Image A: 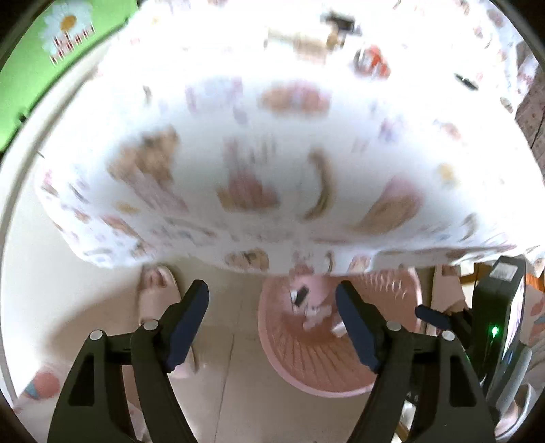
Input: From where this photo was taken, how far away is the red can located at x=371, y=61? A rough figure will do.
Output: The red can located at x=371, y=61 sits about 8 centimeters away.
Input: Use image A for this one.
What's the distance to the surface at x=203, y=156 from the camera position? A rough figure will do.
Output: Close to 7 centimeters.
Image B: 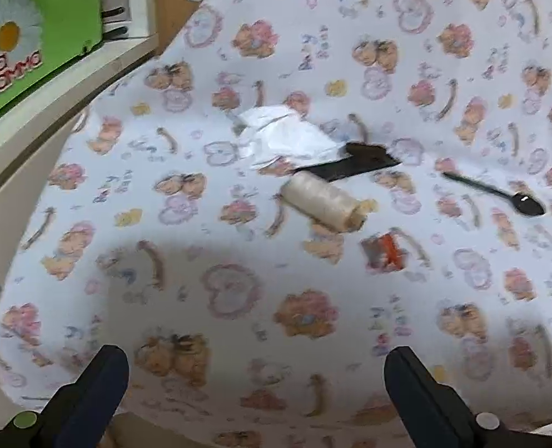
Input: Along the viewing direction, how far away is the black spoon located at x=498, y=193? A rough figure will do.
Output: That's 28 centimeters.
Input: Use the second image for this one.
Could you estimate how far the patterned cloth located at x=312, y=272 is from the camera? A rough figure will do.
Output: Depth: 20 centimeters.
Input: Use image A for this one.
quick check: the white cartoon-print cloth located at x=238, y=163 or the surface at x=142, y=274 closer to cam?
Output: The white cartoon-print cloth located at x=238, y=163 is closer to the camera.
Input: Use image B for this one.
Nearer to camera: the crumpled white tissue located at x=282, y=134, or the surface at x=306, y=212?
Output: the surface at x=306, y=212
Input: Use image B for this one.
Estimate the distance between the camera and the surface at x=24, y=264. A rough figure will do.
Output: Depth: 18 centimeters.
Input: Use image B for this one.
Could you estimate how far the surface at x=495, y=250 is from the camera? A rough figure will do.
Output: I'd estimate 23 centimeters.
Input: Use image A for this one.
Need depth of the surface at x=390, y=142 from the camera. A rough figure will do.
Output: Approximately 7 centimeters.
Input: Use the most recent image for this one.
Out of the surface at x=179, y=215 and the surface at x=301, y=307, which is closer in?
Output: The surface at x=301, y=307, by the look of it.
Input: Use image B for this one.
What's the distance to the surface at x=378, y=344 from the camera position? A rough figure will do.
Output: Close to 17 centimeters.
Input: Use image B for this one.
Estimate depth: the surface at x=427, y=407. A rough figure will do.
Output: It's 7 centimeters away.
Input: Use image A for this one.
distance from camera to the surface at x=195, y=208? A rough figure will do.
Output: I'd say 8 centimeters.
